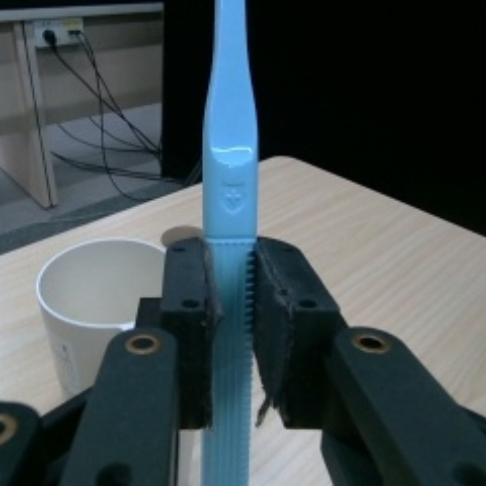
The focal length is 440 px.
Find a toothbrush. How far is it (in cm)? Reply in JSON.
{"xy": [231, 114], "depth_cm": 9.2}
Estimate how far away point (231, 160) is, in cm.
9.3
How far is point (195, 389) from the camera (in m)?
0.078
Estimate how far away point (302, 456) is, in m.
0.257
